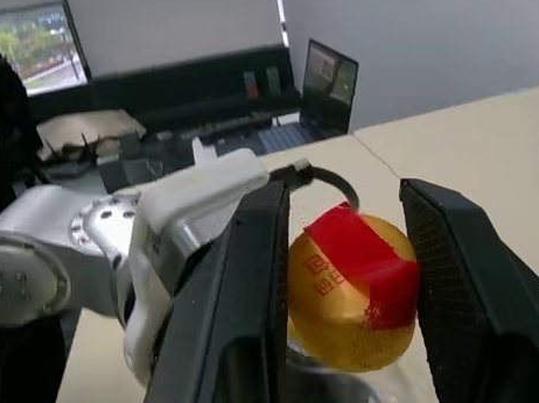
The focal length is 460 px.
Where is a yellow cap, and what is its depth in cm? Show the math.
Location: (350, 285)
Edges: (353, 210), (353, 372)
Apparent size = 372 - 210 = 162 px
Physical size ≈ 3.1 cm
Distance = focal length · physical size / apparent size = 460 · 3.1 / 162 = 8.8 cm
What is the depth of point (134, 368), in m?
0.183
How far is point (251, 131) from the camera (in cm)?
112.8
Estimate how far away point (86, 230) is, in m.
0.237
